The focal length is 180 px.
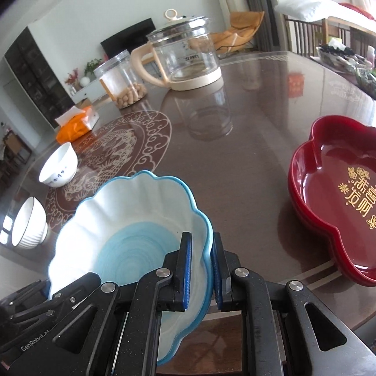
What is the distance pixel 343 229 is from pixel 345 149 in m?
0.102

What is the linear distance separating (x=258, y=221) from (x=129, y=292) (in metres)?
0.141

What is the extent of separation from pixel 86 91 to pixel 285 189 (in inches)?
128.05

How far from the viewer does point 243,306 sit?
0.062 meters

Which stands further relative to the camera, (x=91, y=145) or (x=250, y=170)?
(x=91, y=145)

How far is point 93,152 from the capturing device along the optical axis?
1.240 feet

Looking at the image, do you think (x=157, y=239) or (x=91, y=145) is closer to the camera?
(x=157, y=239)

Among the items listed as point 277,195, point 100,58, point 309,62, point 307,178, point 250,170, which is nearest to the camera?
point 307,178

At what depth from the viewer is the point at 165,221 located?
169 millimetres

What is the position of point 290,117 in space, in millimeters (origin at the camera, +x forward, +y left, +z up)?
(240, -164, 115)

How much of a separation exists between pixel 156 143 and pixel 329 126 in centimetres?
26.5

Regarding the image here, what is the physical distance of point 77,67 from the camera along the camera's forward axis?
207.4 centimetres

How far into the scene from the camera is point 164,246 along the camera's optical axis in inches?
6.30

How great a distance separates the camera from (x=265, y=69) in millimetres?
375

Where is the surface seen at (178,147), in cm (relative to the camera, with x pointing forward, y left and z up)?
(27.6, 1.6, 6.4)

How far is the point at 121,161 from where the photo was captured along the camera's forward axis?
309 millimetres

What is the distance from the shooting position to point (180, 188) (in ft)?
0.457

